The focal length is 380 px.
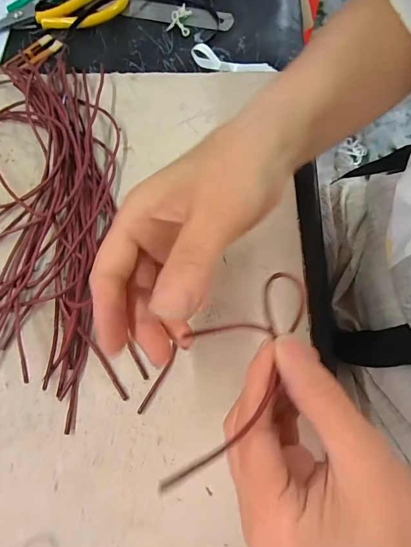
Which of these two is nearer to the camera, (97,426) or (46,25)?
(97,426)

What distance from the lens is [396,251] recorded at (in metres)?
0.283

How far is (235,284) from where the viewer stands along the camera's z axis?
0.912 feet

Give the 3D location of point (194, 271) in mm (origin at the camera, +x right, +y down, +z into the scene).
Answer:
(-5, -1, 154)

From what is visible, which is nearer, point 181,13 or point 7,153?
point 7,153

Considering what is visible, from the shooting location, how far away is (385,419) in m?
0.353

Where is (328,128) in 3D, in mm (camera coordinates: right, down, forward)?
(74, -87, 226)

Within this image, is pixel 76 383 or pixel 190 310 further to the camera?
pixel 76 383

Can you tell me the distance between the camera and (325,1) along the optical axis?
4.964ft

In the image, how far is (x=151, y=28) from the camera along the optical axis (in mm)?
399

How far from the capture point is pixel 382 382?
1.148ft

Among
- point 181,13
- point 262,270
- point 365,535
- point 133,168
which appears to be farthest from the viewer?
point 181,13

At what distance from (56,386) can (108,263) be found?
0.121 metres

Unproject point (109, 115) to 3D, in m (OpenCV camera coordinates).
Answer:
(-0.083, -0.138, 0.318)

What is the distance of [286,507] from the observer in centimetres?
14.6

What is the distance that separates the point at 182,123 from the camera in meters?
0.329

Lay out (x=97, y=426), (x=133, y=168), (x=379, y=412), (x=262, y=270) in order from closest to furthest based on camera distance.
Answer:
(x=97, y=426) < (x=262, y=270) < (x=133, y=168) < (x=379, y=412)

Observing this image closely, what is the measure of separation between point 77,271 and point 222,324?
0.112m

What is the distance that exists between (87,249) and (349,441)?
20.6 cm

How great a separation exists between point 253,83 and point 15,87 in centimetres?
21.9

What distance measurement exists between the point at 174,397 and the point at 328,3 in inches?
71.45

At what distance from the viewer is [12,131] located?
0.320 m

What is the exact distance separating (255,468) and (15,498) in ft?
0.560
